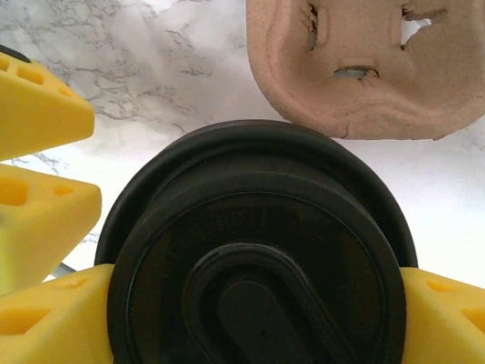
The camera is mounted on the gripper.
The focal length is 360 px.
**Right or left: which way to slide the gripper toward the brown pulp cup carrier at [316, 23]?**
Right

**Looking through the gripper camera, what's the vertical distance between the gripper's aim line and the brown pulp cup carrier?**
Up 5.4 centimetres

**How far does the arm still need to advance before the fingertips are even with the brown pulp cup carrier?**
About 11.6 centimetres

